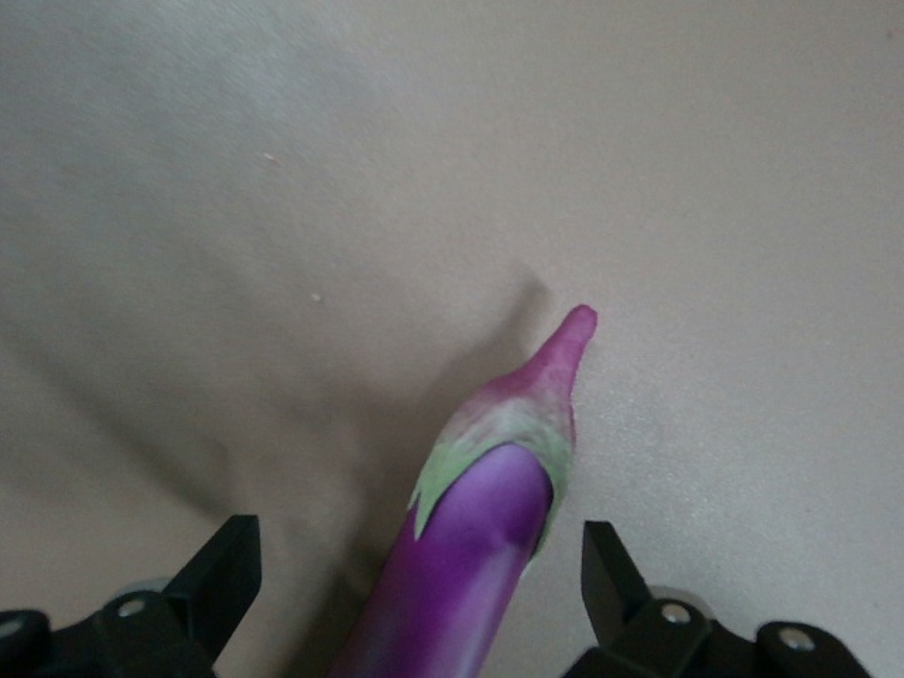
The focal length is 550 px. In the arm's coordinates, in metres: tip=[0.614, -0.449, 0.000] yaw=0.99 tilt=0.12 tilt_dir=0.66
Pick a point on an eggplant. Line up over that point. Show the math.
Eggplant: at (472, 545)
Where the gripper would land: (422, 552)
Gap right in the picture: about 0.012 m
Gap up in the picture: about 0.018 m
Picture right, in the arm's axes = (cos(yaw), sin(yaw)) = (cos(0.99), sin(0.99)) = (0.549, 0.836)
Picture up, in the arm's axes = (-sin(yaw), cos(yaw)) = (-0.836, 0.549)
Move = gap right * picture right + gap up * picture up = 0.012 * (0.549, 0.836) + 0.018 * (-0.836, 0.549) = (-0.008, 0.020) m
Goal = tip + move = (0.614, -0.449) + (-0.008, 0.020) = (0.606, -0.429) m
Length of the move = sqrt((-0.008)^2 + 0.020^2) = 0.022 m
Already lined up (within 0.02 m)? 0.022 >= 0.02, so no
